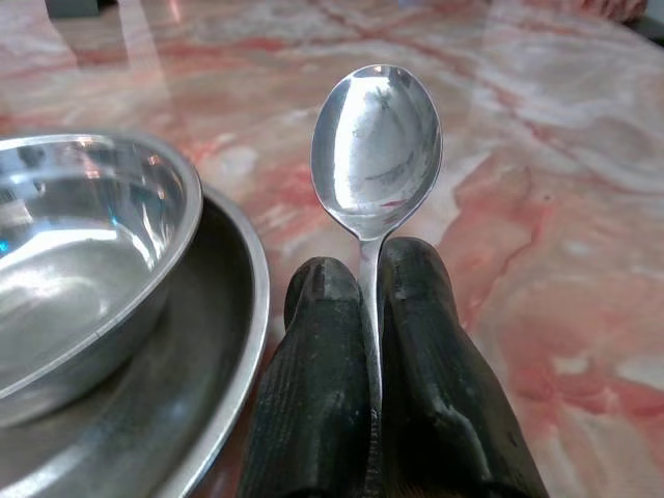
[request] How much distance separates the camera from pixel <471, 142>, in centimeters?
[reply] 27.4
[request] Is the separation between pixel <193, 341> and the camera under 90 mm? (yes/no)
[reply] No.
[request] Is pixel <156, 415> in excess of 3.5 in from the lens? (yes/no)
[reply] Yes.
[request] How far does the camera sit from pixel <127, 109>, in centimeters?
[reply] 32.3
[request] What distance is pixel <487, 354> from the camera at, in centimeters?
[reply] 15.5
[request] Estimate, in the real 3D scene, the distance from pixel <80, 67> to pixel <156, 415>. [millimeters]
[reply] 398
